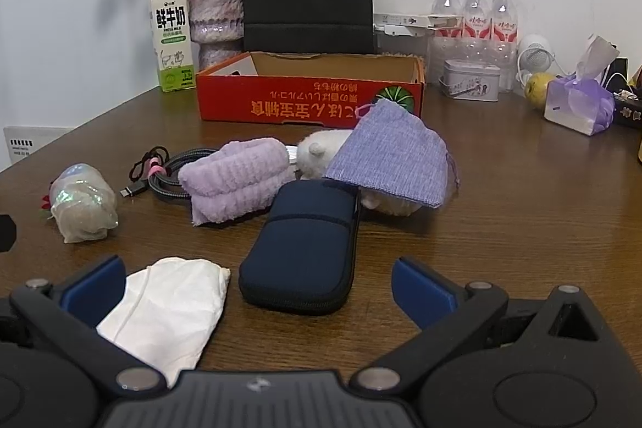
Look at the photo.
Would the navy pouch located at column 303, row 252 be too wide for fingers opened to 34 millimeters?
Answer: Yes.
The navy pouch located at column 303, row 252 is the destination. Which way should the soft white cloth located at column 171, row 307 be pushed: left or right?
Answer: Right.
